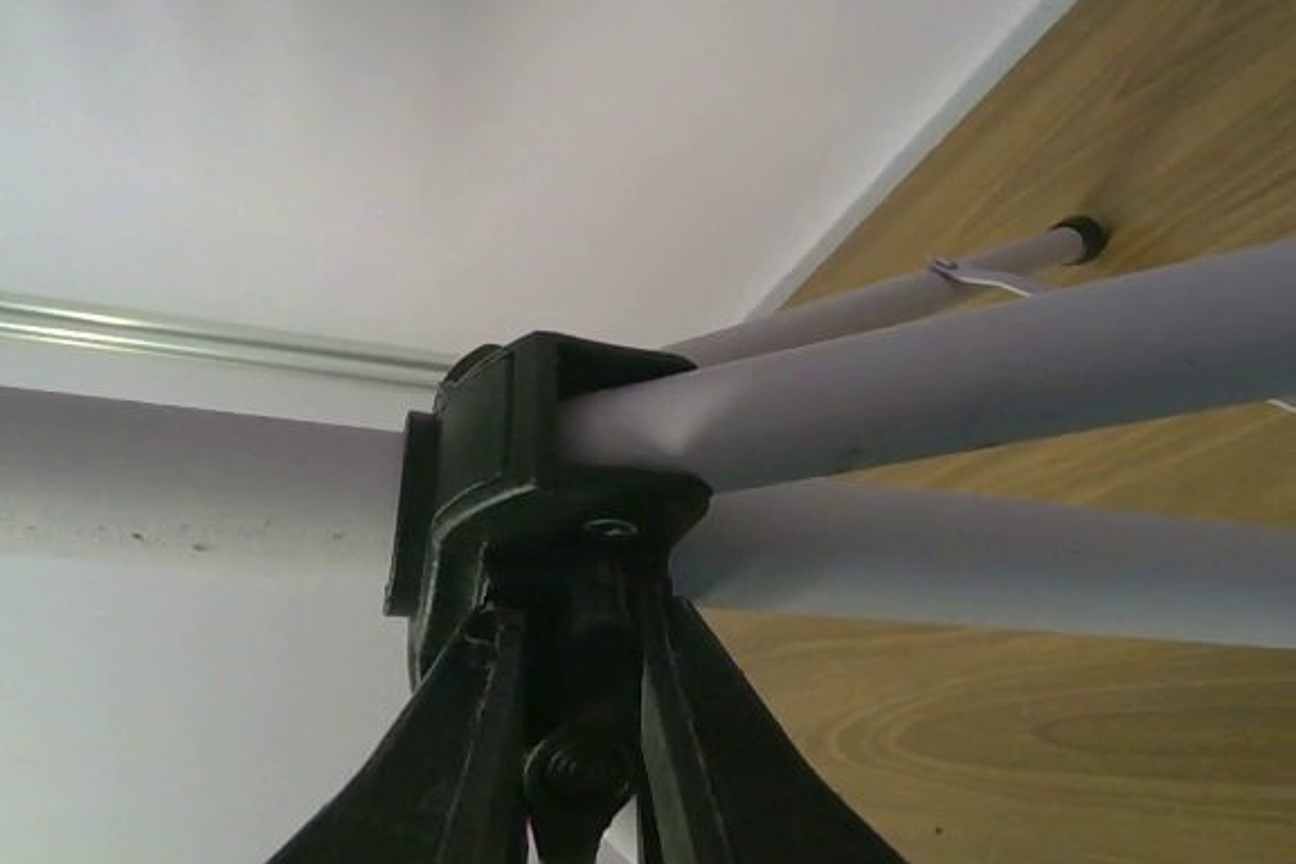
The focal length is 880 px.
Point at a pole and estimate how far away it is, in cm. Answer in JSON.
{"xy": [1193, 334], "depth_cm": 7.4}
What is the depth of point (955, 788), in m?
0.388
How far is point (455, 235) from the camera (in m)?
0.631
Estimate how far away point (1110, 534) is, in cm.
12.5
